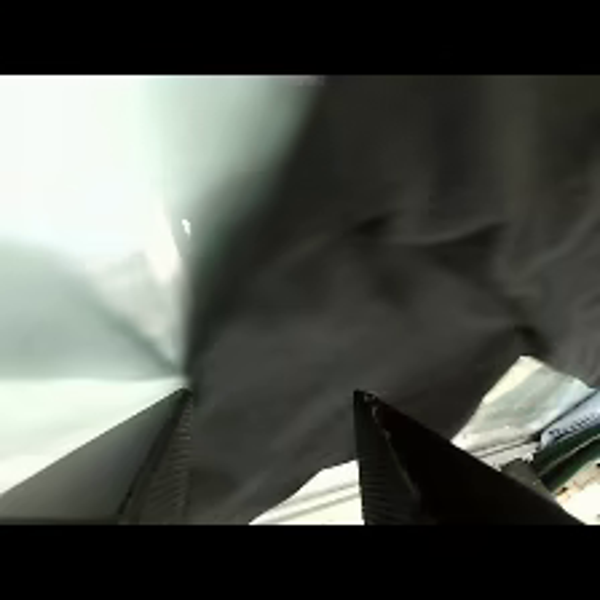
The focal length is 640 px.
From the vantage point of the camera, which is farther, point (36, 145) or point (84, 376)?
point (84, 376)

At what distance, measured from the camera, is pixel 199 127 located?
4.49 inches

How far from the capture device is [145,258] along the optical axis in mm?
133

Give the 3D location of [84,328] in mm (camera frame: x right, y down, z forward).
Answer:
(-43, 4, 140)

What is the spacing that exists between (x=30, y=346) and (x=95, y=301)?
0.056ft

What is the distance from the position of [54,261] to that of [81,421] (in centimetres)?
6.2

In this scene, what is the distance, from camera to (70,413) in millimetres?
163

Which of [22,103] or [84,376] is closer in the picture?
[22,103]

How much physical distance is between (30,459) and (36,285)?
0.068 meters

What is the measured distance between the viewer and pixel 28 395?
14.9 centimetres

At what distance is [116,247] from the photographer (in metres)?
0.126

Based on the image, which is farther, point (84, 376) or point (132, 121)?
point (84, 376)

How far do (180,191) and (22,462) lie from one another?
92 mm

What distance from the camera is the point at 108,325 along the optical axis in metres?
0.143

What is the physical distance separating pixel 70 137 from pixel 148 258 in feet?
0.116

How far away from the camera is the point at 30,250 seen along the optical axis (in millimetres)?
116

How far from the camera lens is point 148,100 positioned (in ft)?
0.343

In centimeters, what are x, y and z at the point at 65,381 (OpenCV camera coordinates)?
(-5.0, 1.7, 15.2)

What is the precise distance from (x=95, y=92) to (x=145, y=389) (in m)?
0.091

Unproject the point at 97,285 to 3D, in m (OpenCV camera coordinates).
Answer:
(-0.037, -0.005, 0.132)

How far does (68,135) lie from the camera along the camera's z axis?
0.102m
